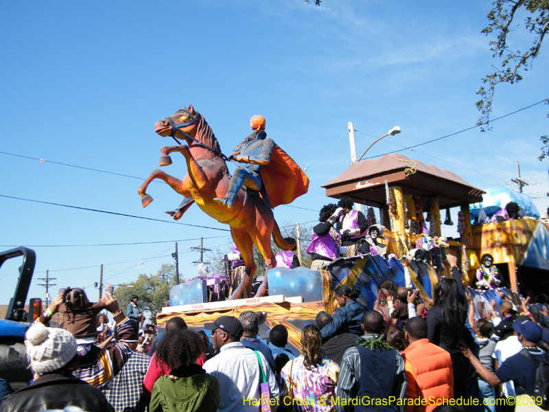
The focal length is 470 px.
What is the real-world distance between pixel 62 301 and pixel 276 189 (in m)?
5.14

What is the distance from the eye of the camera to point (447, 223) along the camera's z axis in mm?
14258

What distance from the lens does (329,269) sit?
25.9 feet

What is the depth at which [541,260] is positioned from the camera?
13.7 m

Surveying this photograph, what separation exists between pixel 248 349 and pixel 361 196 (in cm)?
976

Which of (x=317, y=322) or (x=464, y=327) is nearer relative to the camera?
(x=464, y=327)

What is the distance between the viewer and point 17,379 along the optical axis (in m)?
4.11

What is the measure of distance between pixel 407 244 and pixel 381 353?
7.28 m

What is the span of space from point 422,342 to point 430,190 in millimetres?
9012

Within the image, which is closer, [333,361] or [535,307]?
[333,361]

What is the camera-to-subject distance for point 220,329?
3711mm

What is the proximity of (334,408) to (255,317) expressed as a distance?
3.31 feet

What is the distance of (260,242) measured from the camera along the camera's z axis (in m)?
7.98

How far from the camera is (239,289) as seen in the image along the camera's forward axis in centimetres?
821

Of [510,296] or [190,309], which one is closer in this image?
[190,309]

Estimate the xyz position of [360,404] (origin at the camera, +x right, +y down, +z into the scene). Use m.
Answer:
(0.61, 1.41, 3.32)

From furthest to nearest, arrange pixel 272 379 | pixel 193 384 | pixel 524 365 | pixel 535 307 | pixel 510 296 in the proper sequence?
pixel 510 296 > pixel 535 307 > pixel 524 365 > pixel 272 379 > pixel 193 384

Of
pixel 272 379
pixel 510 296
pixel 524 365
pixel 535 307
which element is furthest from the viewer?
pixel 510 296

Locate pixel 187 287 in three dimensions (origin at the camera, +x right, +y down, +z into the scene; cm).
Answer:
(-161, 151, 872)

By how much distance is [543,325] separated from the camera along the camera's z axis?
5695 millimetres

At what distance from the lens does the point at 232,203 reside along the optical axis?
23.3ft

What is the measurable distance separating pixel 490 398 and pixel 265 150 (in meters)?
4.83

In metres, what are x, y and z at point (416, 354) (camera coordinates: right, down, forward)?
(1.08, 1.13, 3.58)
